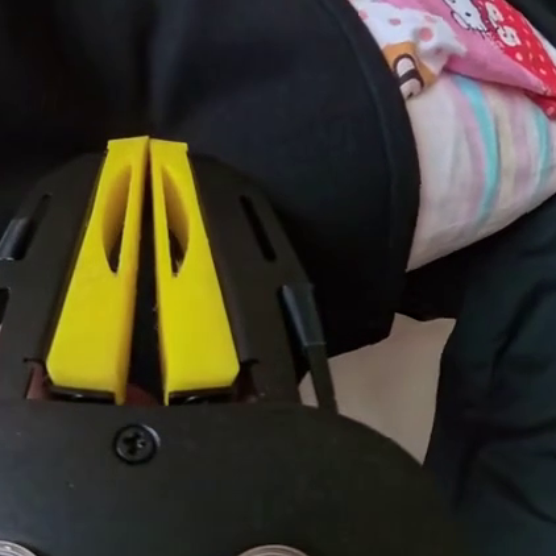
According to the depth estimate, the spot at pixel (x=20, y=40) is 12.8 centimeters from the camera.
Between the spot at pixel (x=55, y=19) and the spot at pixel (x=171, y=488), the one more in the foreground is the spot at pixel (x=171, y=488).
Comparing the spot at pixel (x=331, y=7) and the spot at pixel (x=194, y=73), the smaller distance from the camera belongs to the spot at pixel (x=194, y=73).
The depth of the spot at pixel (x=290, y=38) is 20.0 centimeters.
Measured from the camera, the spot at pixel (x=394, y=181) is 22.2 centimeters away.
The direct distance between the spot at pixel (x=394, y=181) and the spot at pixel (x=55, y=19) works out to 22.3 centimeters.
